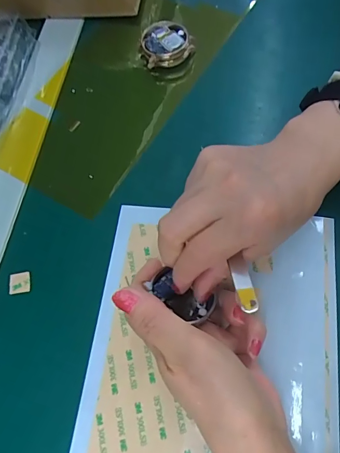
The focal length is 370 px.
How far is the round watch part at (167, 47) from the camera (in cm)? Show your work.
Endpoints: (140, 46), (194, 46)
Actual size ≈ 5.2 cm
Size in pixels = 194 − 140 = 54 px
Depth = focal length × actual size ÷ size in pixels = 370 × 5.2 ÷ 54 = 35.6 cm
